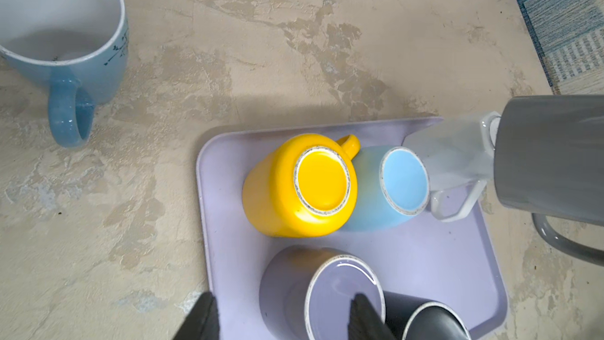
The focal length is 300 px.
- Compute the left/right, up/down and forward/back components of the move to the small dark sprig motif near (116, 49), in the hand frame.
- 12.2 cm left / 4.5 cm up / 15.7 cm forward.
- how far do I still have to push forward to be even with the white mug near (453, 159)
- 22.7 cm.
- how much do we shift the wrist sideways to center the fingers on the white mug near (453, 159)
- 18.2 cm right.
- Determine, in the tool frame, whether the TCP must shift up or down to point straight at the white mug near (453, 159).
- Down.
